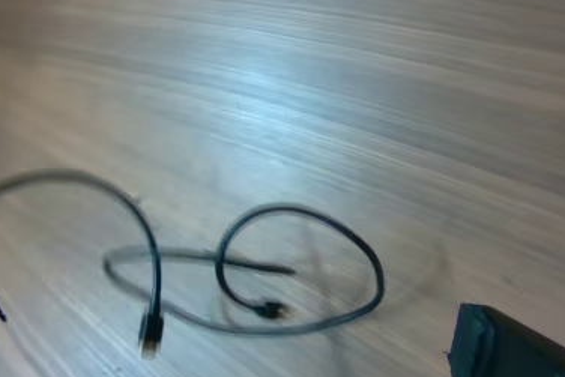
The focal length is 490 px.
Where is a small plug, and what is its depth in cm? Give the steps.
Position in the image: (152, 323)
Edges: (151, 313), (151, 358)
Apparent span = 358 - 313 = 45 px
Actual span ~ 4.5 cm
Depth = focal length * actual span / apparent span = 490 * 4.5 / 45 = 49.0 cm
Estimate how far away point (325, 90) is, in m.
0.429
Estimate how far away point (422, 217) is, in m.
0.368
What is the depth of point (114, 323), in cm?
52.6
